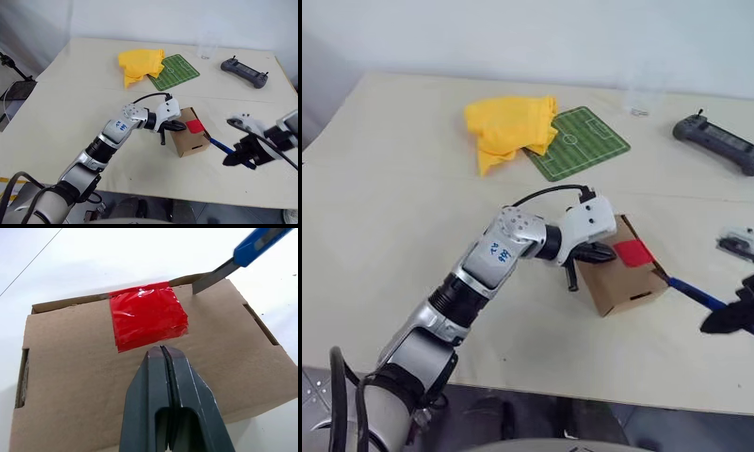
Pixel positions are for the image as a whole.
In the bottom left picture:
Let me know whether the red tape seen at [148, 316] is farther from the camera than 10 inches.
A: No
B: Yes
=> A
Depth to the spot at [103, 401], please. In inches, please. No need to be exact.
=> 4 inches
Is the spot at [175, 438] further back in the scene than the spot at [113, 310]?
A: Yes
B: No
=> B
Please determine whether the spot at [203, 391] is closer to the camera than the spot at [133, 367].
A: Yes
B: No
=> A
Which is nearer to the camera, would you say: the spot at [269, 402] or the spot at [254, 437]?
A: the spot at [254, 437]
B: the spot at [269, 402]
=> B
